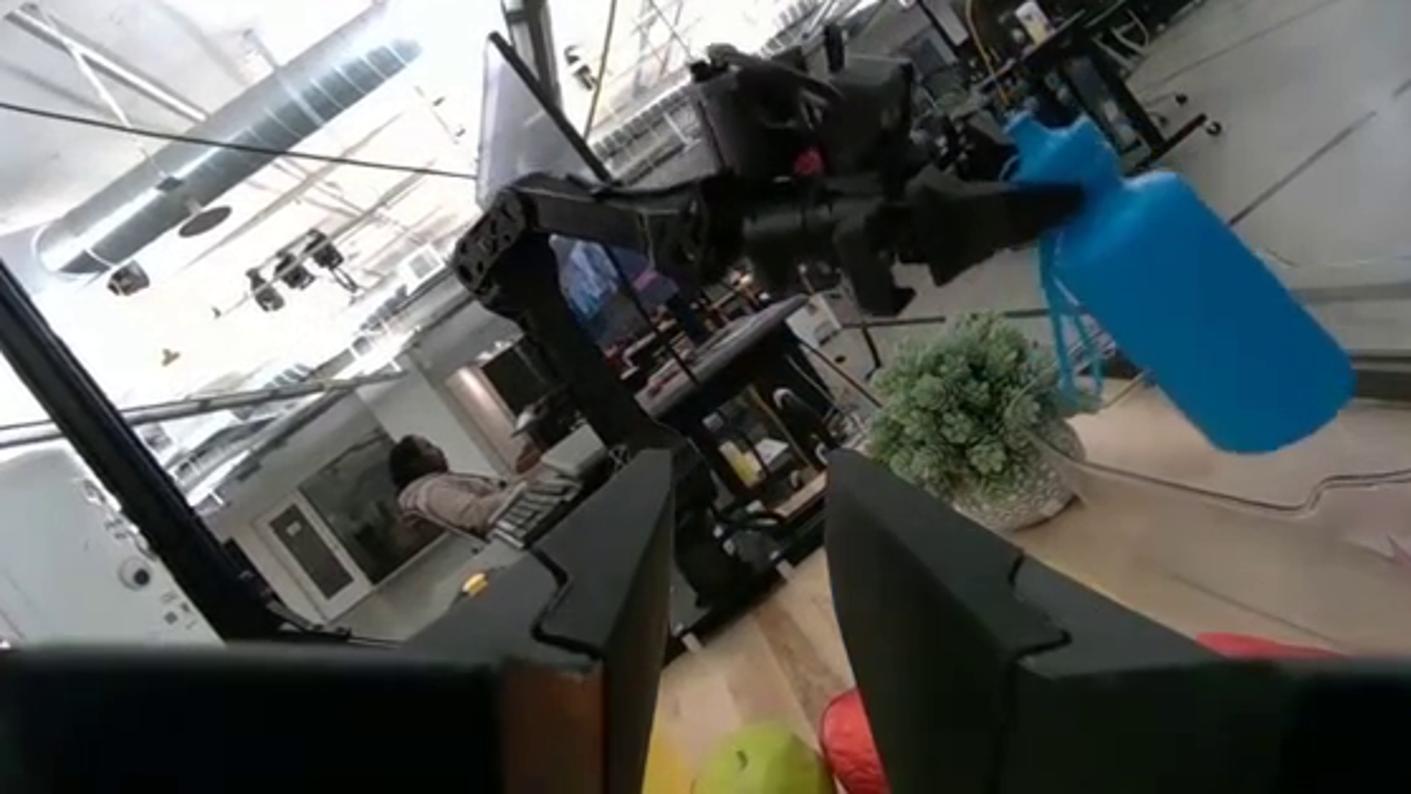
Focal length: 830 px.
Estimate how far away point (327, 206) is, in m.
4.353
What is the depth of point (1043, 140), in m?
0.409
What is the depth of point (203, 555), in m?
0.697
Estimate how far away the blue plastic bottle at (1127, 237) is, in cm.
38.9
